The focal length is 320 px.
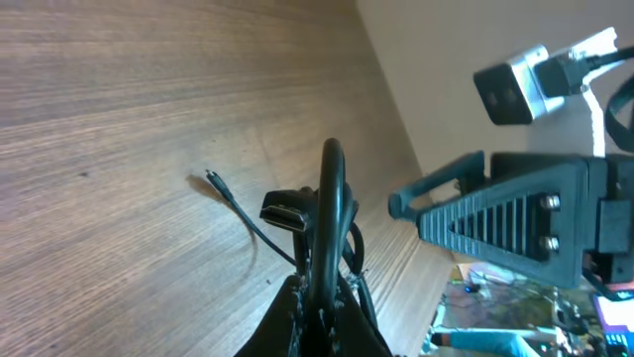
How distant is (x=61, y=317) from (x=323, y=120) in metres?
0.421

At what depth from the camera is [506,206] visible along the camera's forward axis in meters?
0.163

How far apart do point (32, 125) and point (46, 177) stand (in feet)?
0.139

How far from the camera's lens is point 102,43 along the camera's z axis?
30.6cm

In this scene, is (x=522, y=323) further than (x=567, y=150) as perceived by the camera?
Yes

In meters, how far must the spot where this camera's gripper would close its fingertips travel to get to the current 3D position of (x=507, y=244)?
0.120

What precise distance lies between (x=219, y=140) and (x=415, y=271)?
49.0 centimetres

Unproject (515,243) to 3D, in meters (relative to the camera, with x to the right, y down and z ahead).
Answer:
(0.102, 0.033, 0.164)

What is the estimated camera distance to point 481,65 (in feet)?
2.169

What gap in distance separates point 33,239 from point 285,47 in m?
0.416

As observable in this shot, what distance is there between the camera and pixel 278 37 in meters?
0.510

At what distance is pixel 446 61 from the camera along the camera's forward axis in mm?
695

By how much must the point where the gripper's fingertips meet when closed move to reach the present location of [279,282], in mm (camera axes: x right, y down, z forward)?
(-46, 93, 301)

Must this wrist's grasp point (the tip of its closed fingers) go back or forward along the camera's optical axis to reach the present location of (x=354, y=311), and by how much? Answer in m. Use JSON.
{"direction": "back", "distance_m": 0.024}

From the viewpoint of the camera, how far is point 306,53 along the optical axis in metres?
0.559

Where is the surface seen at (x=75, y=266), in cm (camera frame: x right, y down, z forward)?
(-19.0, 6.8, 25.0)

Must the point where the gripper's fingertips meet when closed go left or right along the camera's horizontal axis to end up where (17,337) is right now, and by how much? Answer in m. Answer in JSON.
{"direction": "left", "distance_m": 0.204}

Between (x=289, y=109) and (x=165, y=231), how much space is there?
0.260 m

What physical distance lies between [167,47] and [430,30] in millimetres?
557

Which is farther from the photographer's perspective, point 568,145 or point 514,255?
point 568,145

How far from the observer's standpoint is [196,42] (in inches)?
15.30

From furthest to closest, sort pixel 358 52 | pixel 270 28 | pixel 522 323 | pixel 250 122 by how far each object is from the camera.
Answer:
pixel 522 323
pixel 358 52
pixel 270 28
pixel 250 122

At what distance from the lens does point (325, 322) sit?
0.254 feet

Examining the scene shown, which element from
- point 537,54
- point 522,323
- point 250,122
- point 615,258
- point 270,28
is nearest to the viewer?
point 615,258

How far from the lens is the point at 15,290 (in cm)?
22.2

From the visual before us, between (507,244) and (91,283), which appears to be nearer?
(507,244)

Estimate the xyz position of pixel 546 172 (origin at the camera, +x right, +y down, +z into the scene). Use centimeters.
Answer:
(11.2, -0.4, 15.6)
